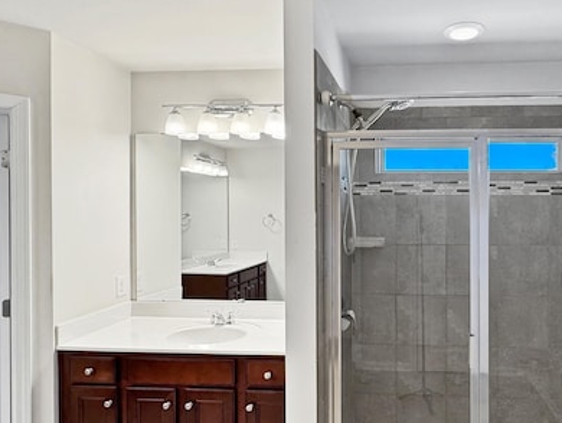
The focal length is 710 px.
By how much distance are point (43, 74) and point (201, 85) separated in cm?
110

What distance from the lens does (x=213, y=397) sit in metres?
3.36

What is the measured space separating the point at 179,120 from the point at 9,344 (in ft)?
5.28

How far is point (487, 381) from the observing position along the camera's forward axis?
286cm

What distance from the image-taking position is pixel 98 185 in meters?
3.91

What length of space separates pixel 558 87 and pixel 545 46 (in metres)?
0.41

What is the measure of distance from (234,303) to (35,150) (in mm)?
1468

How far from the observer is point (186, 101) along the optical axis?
14.0ft

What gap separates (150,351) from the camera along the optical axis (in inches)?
134

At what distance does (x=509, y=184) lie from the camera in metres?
2.84

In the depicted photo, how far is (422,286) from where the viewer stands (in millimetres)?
2893

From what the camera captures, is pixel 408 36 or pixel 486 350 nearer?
pixel 486 350

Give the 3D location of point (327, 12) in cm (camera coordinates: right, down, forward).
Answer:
(20, -84, 306)

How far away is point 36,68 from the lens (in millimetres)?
3362

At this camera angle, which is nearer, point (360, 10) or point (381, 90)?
point (360, 10)

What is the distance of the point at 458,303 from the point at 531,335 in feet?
1.02

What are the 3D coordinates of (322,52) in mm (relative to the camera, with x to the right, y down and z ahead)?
(168, -650, 2951)

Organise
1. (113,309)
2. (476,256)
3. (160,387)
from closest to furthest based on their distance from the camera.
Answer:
(476,256), (160,387), (113,309)

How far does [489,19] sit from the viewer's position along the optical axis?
3.24 meters

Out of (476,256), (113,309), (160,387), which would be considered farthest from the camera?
(113,309)

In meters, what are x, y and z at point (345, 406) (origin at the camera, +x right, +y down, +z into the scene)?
(0.27, 0.82, 2.94)

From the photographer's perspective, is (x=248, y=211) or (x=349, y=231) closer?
(x=349, y=231)

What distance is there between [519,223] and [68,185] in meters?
2.16
